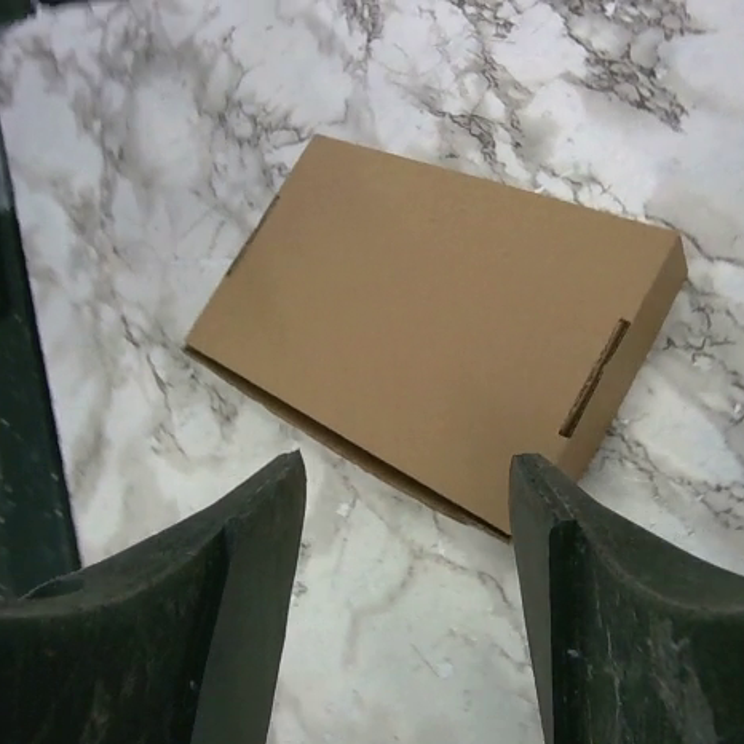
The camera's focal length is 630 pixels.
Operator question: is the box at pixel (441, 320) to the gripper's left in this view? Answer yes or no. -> No
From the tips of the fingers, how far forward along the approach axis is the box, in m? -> About 0.108 metres
